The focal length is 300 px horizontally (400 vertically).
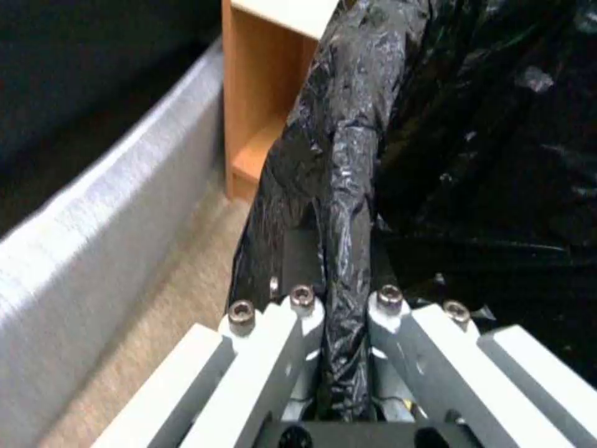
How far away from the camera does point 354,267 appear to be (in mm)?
94

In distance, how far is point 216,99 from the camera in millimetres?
479

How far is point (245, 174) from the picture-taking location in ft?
1.78

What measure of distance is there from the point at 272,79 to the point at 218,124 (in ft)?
0.43

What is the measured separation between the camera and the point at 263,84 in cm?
54.3

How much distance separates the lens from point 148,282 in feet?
1.44

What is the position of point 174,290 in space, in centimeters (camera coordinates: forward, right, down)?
(46.1, -19.0, 7.9)

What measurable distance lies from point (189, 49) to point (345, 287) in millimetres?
432

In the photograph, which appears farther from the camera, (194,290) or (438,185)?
(194,290)

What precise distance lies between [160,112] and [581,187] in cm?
42.0

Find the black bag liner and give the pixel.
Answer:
(342, 186)

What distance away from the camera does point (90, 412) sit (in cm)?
35.7

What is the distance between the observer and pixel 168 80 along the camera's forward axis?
40.4 centimetres

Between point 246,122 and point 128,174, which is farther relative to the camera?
point 246,122

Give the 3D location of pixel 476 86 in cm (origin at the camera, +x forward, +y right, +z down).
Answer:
(17.5, 10.4, -6.0)

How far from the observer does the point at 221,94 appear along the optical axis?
1.611 feet

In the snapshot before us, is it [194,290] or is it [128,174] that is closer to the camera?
[128,174]

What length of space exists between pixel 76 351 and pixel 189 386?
348 millimetres
